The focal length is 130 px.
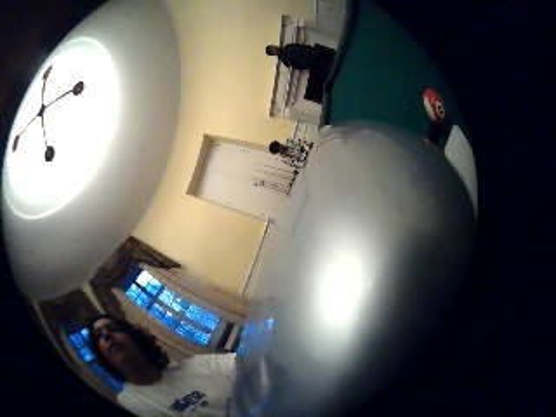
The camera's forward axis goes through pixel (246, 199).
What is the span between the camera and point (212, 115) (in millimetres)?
2670

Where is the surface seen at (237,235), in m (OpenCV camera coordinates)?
(-0.181, 0.710, 2.597)

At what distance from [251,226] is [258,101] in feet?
8.23

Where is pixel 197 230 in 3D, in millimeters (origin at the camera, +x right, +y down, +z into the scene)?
(-1024, 642, 2668)

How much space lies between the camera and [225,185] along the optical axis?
10.037 ft

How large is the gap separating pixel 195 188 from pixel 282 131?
93.87 inches

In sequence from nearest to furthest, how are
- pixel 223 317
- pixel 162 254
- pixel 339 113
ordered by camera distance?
pixel 339 113 → pixel 223 317 → pixel 162 254

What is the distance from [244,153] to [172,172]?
1926 mm

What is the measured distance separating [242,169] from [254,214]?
1.05 m

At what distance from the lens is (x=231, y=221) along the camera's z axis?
2.72 meters

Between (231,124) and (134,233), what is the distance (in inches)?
135.46

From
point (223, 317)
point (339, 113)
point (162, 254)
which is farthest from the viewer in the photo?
point (162, 254)

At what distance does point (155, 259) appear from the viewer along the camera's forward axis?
211.7 cm

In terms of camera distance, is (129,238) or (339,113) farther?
(129,238)

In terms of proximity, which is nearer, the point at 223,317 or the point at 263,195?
the point at 223,317

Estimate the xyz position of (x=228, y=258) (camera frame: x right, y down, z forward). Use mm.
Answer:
(-339, 1113, 2414)

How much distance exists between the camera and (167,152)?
3.16 m

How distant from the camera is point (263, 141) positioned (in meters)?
2.58

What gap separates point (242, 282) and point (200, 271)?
2.657 ft

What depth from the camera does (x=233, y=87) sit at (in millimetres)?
2245

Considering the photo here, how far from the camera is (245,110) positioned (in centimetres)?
243.0

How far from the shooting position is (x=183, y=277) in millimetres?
2076

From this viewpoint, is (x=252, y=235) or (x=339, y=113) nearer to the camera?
(x=339, y=113)
